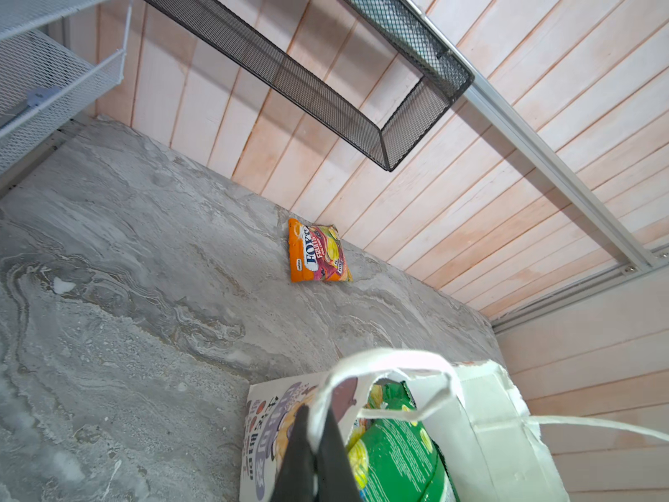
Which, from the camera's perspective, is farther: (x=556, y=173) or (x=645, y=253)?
(x=645, y=253)

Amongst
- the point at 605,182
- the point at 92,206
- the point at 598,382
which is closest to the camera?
the point at 92,206

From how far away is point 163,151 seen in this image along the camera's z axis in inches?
19.69

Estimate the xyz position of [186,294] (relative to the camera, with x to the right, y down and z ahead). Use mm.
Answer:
(-216, 60, 390)

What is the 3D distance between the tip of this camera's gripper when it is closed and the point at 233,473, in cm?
31.5

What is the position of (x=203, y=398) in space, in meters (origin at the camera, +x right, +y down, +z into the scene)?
(-0.165, 0.174, 0.335)

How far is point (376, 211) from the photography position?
641mm

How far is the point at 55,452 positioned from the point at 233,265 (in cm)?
28.7

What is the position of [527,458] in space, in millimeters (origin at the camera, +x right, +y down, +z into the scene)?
(168, 169, 253)

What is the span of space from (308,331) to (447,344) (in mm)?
410

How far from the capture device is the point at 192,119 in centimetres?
48.3

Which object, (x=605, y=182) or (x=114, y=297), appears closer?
(x=114, y=297)

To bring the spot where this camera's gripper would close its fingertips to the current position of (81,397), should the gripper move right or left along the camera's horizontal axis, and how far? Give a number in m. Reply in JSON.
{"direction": "left", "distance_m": 0.257}

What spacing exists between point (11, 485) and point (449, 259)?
0.806 metres

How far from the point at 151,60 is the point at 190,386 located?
0.453m

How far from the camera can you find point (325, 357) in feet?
1.565

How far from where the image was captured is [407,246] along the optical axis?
2.356 feet

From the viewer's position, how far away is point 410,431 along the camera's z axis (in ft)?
0.800

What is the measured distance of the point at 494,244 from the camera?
0.722 metres

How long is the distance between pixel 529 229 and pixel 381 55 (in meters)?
0.509

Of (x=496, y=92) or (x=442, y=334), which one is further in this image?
(x=442, y=334)

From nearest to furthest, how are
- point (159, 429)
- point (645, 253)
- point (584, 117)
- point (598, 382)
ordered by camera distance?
1. point (159, 429)
2. point (584, 117)
3. point (645, 253)
4. point (598, 382)

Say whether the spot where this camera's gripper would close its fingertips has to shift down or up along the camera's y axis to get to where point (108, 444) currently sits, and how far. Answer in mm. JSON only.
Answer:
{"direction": "down", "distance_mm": 131}

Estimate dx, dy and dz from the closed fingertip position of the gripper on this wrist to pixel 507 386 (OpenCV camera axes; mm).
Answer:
(168, 65, 179)

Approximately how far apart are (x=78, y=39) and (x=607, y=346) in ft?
3.992

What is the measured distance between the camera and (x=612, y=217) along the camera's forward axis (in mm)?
617

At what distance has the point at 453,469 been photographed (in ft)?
0.902
